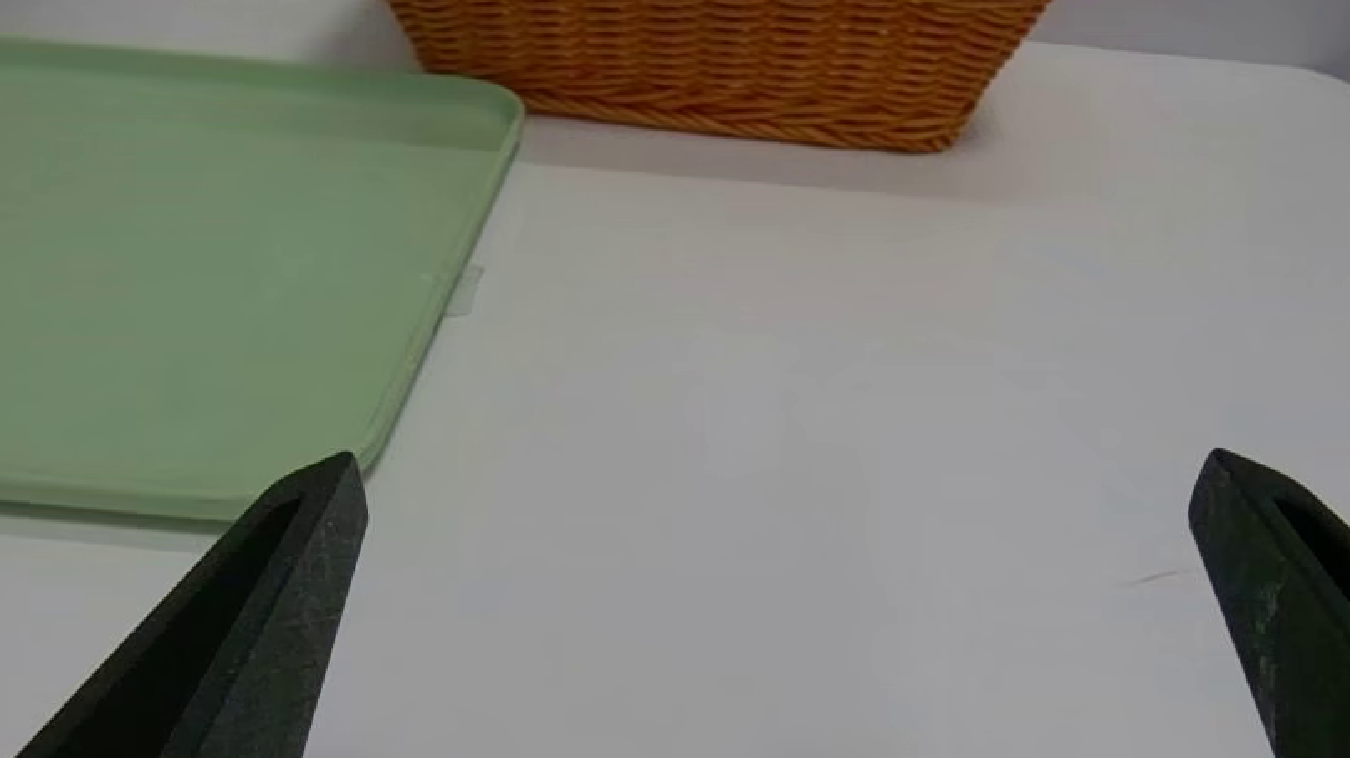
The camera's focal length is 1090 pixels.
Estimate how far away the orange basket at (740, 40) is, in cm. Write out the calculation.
True size: about 23.9 cm
Edges: (409, 38), (1024, 38)
Apparent size = 1024 - 409 = 615 px
Depth = focal length * true size / apparent size = 1090 * 23.9 / 615 = 42.4 cm
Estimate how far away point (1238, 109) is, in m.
0.518
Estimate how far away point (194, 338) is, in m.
0.316
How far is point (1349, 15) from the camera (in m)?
0.558
